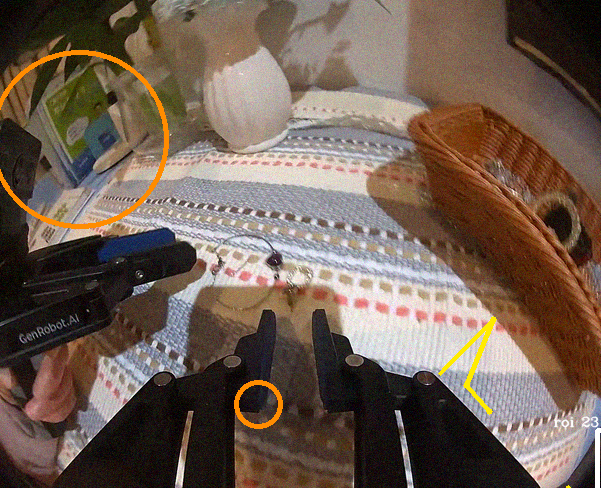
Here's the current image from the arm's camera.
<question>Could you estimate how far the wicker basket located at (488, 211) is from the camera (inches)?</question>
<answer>3.6 inches.</answer>
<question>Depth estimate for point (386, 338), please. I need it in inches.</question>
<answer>4.6 inches.</answer>
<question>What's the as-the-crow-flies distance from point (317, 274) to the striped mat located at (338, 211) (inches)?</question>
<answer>2.2 inches.</answer>
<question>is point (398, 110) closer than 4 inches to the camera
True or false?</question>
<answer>False.</answer>
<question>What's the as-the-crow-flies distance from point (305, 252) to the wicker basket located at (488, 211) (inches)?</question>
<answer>4.7 inches.</answer>
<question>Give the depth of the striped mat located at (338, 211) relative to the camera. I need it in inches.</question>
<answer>6.8 inches.</answer>
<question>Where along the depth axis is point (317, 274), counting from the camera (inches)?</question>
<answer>5.7 inches.</answer>
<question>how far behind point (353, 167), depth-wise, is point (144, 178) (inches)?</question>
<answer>2.3 inches.</answer>
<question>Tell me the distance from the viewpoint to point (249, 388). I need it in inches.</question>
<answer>2.7 inches.</answer>
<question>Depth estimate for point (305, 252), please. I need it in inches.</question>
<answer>6.1 inches.</answer>
